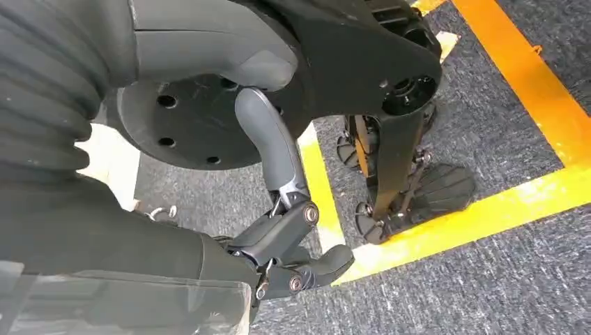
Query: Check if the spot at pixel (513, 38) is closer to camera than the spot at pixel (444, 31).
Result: yes
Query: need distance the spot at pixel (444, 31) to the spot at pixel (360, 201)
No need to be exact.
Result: 447 mm
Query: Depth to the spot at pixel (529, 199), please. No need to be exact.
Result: 504 mm
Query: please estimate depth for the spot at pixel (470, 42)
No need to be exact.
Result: 659 mm
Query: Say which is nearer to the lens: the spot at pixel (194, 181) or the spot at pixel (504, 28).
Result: the spot at pixel (504, 28)
